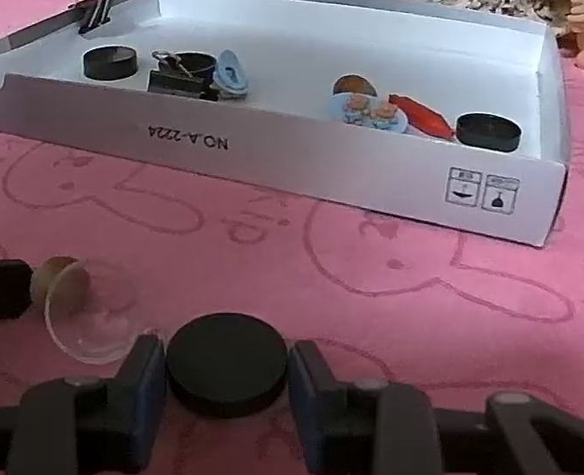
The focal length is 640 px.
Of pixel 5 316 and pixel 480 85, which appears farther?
pixel 480 85

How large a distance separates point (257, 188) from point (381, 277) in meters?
0.07

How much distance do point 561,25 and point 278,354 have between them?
41.8cm

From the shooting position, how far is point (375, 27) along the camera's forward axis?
1.419 ft

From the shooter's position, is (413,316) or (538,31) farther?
(538,31)

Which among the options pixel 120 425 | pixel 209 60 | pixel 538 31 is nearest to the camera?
pixel 120 425

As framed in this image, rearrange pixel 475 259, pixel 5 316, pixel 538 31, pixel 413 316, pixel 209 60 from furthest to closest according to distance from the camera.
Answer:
1. pixel 538 31
2. pixel 209 60
3. pixel 475 259
4. pixel 413 316
5. pixel 5 316

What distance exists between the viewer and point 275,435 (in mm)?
159

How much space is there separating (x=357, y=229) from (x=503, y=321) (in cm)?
6.8

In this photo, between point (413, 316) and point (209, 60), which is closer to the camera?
point (413, 316)

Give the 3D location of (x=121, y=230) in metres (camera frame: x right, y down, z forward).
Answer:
(-0.064, -0.002, 0.238)

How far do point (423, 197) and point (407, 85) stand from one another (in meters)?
0.14

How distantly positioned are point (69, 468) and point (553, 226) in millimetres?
209

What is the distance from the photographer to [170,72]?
347 mm

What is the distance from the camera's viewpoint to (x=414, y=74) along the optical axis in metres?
0.38

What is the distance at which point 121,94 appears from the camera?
0.27 metres

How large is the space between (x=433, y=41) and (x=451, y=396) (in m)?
0.31

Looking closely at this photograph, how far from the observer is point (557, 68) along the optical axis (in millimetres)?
322

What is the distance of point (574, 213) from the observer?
264 millimetres

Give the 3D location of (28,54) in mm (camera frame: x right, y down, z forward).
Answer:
(-157, -109, 354)

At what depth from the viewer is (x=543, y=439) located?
0.08 metres

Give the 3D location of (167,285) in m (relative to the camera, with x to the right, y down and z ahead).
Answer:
(-0.042, 0.016, 0.214)

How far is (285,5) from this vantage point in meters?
0.45
